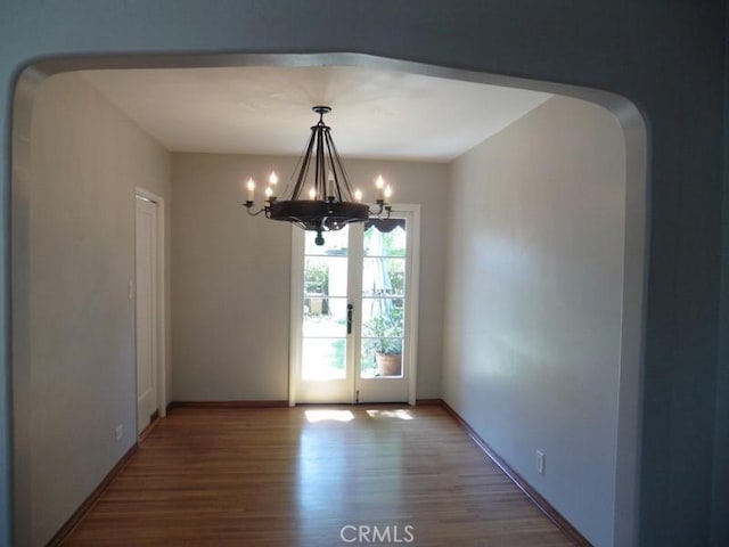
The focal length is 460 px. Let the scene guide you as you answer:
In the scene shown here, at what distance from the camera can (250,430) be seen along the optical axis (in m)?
4.09

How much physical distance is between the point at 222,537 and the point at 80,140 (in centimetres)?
238

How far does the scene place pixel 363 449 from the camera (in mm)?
3688

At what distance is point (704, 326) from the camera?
66.6 inches

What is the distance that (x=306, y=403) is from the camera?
4809 millimetres

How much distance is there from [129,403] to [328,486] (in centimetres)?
163

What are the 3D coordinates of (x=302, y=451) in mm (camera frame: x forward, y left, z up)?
(3641, 490, -1408)

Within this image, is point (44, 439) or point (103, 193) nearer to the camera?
point (44, 439)

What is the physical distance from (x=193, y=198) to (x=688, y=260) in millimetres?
4144

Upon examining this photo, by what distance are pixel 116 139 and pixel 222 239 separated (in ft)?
5.17

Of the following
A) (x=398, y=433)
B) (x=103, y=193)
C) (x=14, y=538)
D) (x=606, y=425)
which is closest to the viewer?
(x=14, y=538)

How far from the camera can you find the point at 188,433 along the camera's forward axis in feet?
13.1

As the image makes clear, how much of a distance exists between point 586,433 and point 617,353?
0.53 meters

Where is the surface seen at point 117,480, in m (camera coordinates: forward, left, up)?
(3.13, 1.67, -1.40)

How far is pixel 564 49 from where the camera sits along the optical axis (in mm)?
1626

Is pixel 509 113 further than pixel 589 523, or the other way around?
pixel 509 113

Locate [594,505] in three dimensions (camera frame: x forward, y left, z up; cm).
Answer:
(239, -119, -120)

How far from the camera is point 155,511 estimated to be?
2.78 metres

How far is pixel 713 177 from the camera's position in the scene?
5.51ft

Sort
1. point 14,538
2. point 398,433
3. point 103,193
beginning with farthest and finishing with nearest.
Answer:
point 398,433, point 103,193, point 14,538

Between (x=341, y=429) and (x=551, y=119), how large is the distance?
3.01 metres

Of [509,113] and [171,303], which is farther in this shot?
[171,303]

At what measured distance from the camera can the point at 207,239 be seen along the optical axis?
4.61 metres
